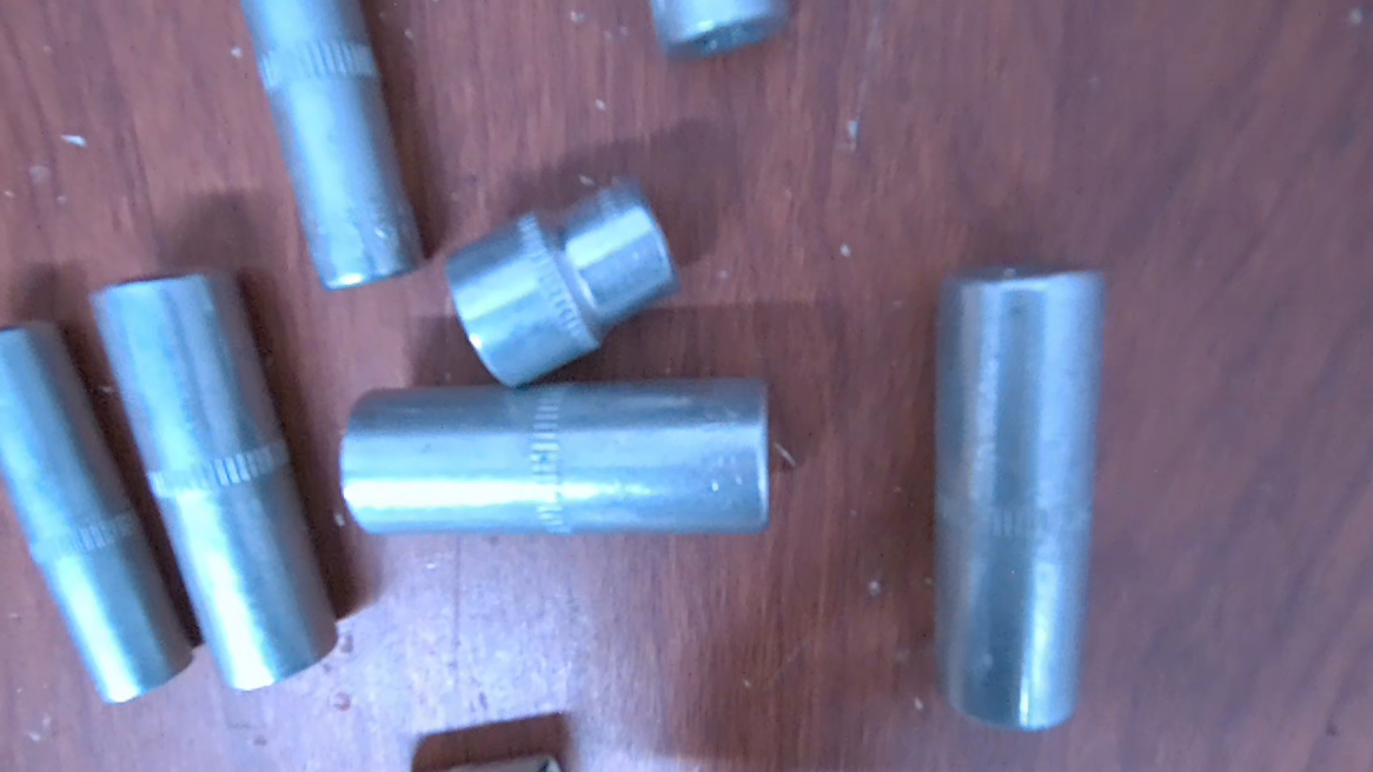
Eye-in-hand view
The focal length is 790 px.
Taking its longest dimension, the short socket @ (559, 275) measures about 2.2 centimeters.
